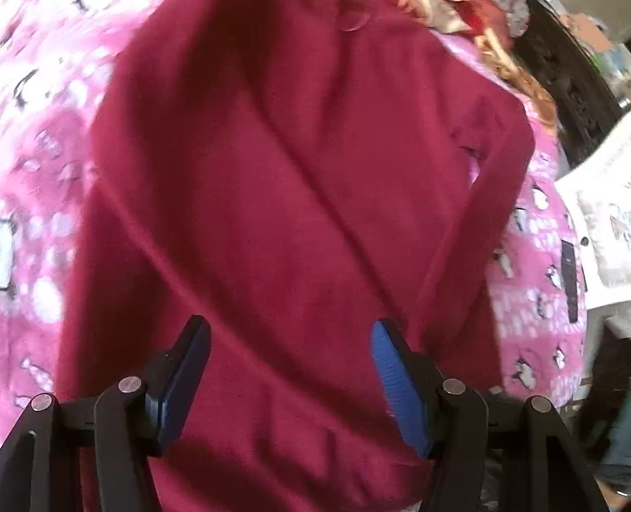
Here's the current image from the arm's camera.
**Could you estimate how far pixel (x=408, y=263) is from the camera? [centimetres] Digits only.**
25.0

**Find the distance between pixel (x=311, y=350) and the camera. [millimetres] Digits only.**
193

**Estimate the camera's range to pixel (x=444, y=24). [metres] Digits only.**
0.397

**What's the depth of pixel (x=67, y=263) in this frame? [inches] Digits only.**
5.5

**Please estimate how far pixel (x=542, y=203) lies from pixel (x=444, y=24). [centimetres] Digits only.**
33.7

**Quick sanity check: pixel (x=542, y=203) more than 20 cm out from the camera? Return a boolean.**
True

